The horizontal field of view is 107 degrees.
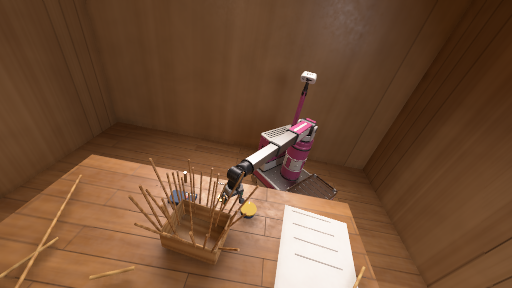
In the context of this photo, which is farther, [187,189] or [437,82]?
[437,82]

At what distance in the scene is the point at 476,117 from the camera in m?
1.586

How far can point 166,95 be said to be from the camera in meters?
2.642

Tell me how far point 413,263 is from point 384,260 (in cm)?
30.6

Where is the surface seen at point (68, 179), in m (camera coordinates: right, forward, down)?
(-1.121, 1.143, 0.212)

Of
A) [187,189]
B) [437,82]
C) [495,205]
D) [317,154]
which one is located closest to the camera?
[187,189]

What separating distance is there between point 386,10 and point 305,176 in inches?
74.77

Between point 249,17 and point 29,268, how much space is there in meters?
2.401

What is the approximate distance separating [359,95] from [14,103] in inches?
137.81

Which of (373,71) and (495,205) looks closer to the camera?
(495,205)

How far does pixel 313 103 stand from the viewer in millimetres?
2508

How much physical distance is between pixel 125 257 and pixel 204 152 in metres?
1.893

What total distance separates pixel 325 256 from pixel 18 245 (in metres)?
1.427

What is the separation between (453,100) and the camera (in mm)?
1803

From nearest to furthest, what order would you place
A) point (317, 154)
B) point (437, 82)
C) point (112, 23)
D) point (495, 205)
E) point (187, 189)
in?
point (187, 189) < point (495, 205) < point (437, 82) < point (112, 23) < point (317, 154)

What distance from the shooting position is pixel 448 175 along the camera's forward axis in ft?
5.633

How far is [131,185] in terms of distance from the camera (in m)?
1.183

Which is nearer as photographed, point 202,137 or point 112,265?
point 112,265

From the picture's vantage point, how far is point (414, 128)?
218.4 cm

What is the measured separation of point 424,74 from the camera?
7.192 feet

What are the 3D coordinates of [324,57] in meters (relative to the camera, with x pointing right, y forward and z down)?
(0.787, 2.196, -0.994)

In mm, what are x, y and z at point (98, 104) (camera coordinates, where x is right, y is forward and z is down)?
(-2101, 2550, -527)

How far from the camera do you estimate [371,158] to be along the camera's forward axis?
9.354 ft
